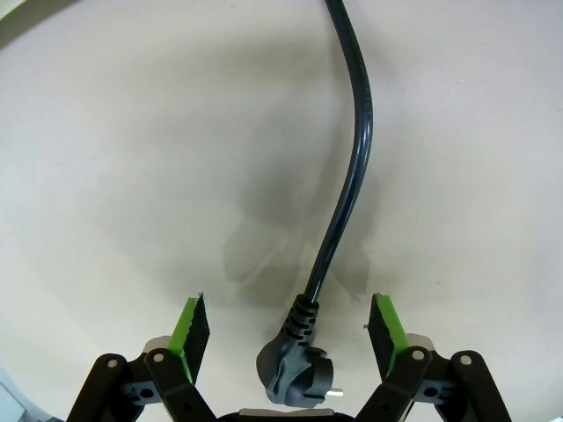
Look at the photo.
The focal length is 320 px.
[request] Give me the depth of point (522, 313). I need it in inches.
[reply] approx. 6.1 in
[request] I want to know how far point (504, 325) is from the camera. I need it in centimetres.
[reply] approx. 15.9 cm
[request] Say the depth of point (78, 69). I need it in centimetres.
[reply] approx. 12.2 cm
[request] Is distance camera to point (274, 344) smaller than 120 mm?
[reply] no
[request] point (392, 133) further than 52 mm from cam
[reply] yes
